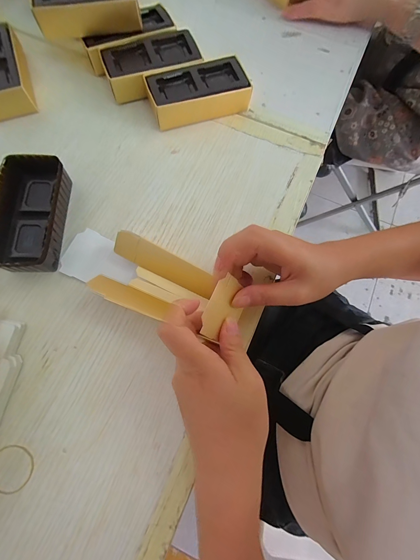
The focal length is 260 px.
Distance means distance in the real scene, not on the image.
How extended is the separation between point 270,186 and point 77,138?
0.233 m

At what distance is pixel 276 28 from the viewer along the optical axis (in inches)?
14.82

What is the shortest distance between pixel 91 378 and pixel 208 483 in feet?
0.429

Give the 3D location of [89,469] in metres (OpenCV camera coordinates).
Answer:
(-0.099, 0.156, 0.214)

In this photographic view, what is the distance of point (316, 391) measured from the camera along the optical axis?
1.049 ft

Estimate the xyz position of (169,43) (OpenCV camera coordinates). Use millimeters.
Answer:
(-49, -288, 316)

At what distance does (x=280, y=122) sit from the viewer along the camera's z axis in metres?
0.322

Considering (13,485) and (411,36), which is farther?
(411,36)

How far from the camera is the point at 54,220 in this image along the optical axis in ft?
0.821

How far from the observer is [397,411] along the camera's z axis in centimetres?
21.0

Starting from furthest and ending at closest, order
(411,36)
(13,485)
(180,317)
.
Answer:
(411,36), (13,485), (180,317)

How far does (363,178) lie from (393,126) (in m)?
0.617

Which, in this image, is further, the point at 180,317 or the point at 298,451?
the point at 298,451

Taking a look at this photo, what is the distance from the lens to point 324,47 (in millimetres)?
368

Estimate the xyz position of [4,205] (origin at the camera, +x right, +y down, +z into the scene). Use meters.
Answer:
(-0.197, -0.071, 0.249)

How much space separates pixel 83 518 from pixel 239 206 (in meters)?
0.310

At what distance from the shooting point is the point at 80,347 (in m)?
0.241

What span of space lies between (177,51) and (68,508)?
478 millimetres

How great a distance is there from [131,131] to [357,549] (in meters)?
0.441

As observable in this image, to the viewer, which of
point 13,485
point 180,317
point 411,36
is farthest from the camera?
point 411,36

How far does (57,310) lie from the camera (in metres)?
0.249

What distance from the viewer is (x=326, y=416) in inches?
11.31

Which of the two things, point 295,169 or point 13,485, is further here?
point 295,169
